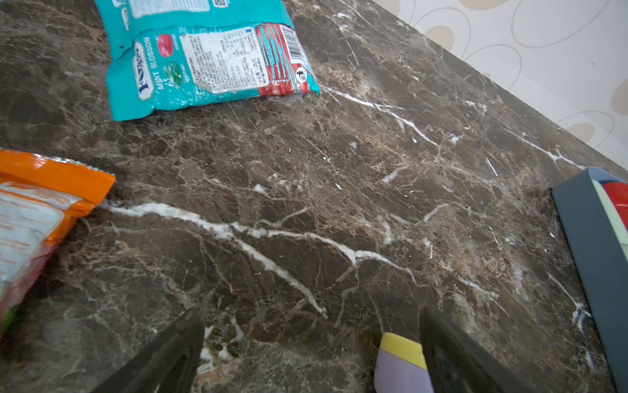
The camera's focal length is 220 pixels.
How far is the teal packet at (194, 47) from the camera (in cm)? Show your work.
Physical size ~ 15.0 cm
Opposite edges: (113, 59), (296, 34)
Size in pixels = sqrt((296 - 113)**2 + (59 - 34)**2) = 185 px
Depth = focal length * physical size / size in pixels = 220 * 15.0 / 185 = 17.8 cm
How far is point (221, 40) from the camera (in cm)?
18.2
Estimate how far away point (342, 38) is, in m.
0.282
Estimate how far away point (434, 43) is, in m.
0.359
